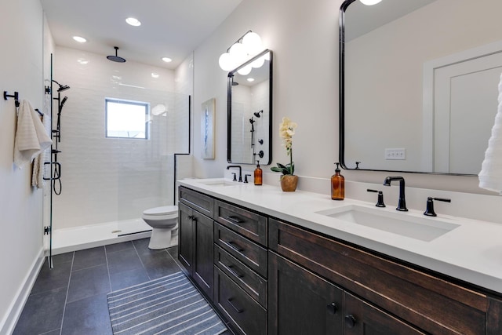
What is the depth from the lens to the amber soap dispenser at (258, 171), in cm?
203.3
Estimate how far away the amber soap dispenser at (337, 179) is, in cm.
138.4
